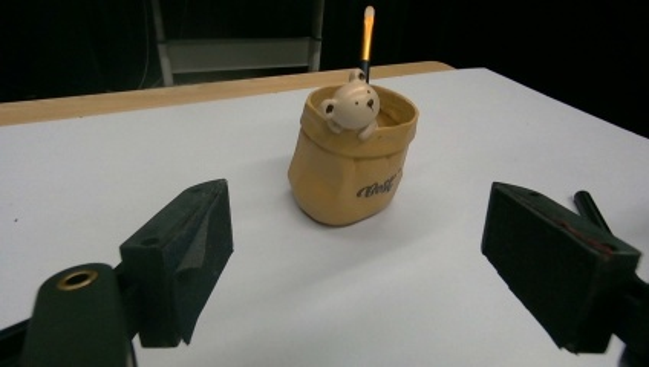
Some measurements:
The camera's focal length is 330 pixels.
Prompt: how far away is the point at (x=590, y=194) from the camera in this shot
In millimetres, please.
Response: It's 283 millimetres away.

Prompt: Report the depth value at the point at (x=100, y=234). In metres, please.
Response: It's roughly 0.209 metres from the lens.

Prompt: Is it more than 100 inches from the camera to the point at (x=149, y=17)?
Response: no

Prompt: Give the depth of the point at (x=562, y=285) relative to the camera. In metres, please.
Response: I'd say 0.071 metres.

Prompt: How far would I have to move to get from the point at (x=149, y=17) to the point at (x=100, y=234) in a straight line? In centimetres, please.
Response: Somewhere around 149.7 centimetres.

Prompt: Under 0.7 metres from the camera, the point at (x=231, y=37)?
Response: no

